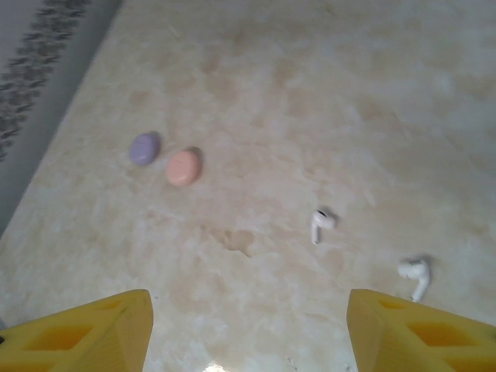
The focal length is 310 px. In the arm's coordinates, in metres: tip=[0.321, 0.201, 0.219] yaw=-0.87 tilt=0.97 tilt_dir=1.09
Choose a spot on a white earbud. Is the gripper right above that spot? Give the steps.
White earbud: pixel (415, 269)
Spot straight below the gripper: (364, 317)
Gap right in the picture ≈ 0.047 m
Gap up in the picture ≈ 0.034 m
Picture right, in the arm's axes = (cos(yaw), sin(yaw)) = (cos(-0.87), sin(-0.87)) = (0.645, -0.764)
Picture up, in the arm's axes = (-sin(yaw), cos(yaw)) = (0.764, 0.645)
Move = gap right × picture right + gap up × picture up = 0.047 × (0.645, -0.764) + 0.034 × (0.764, 0.645) = (0.056, -0.014) m
New position = tip + move = (0.321, 0.201) + (0.056, -0.014) = (0.377, 0.187) m
Length of the move = √(0.056² + (-0.014)²) = 0.058 m
Lined up (within 0.02 m)? 0.058 ≥ 0.02, so no
